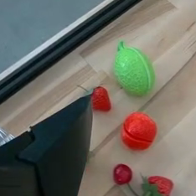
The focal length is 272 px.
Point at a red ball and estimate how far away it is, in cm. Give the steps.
Location: (138, 131)
Opposite edges: (139, 112), (139, 150)
Apparent span = 150 - 112 = 38 px
True span ~ 4.4 cm
Depth = focal length * true span / apparent span = 272 * 4.4 / 38 = 31.5 cm
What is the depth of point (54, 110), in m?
0.37
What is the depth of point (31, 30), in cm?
143.2
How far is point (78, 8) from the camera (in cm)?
149.2
